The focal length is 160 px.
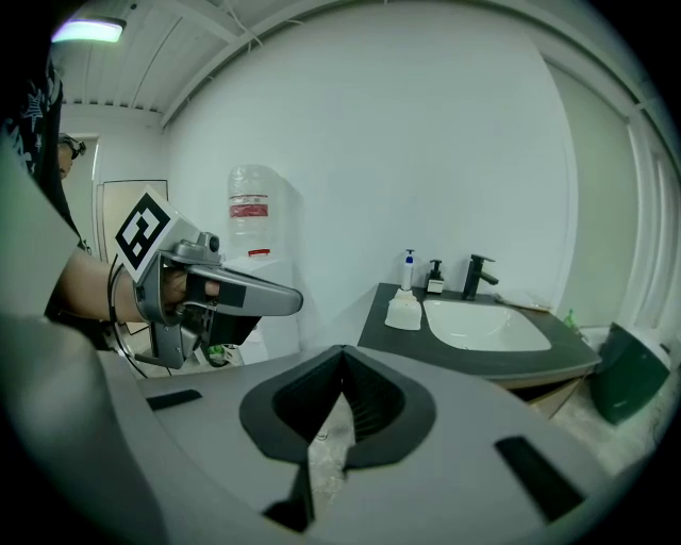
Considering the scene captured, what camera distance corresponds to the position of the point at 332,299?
86.4 cm

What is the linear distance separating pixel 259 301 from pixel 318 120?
3.040 ft

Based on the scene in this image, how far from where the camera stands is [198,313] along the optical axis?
129 mm

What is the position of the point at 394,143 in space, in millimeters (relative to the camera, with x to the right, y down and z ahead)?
(229, -542, 569)

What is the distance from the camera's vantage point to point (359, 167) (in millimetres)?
648

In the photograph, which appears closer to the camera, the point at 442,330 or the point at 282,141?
the point at 442,330

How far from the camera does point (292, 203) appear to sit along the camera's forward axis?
80.3 centimetres

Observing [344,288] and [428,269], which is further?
[344,288]

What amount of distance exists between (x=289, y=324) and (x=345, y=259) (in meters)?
0.522

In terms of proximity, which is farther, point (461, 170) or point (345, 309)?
point (345, 309)

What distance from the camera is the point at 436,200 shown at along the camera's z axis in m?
0.581

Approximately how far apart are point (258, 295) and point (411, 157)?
0.755 meters

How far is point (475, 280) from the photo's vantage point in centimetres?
53.3

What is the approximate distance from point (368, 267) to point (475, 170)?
2.104 feet

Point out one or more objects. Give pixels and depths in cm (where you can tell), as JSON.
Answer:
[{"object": "water dispenser", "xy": [252, 225]}, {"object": "white basin", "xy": [484, 325], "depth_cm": 49.8}, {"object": "green bin", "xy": [628, 374]}, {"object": "dark vanity counter", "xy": [468, 352], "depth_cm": 28.9}]

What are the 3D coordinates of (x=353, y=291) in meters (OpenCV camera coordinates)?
(0.065, 0.113, 0.809)

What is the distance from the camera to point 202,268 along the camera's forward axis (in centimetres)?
11.1

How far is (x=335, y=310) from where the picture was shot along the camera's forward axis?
0.873m
